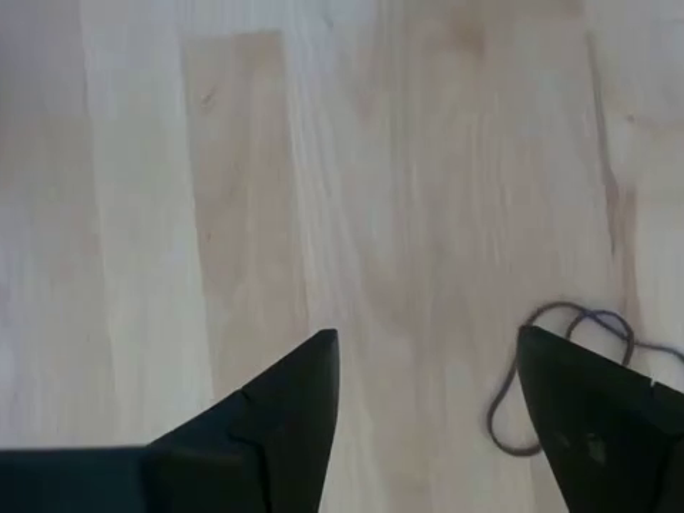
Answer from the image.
distance from camera to pixel (425, 406)? Give it in centimetres.
~20.4 cm

So how far away from us is pixel (64, 174) in this picture? Give it in centimetres.
~22.9 cm

Which is further into the scene, pixel (599, 270) or pixel (50, 86)?
Pixel (50, 86)

Where along the depth axis is pixel (211, 158), counting from the camera? Give it in centimetres.
~22.0 cm

In this image, is pixel (218, 195) over 10 cm away from the camera?
Yes

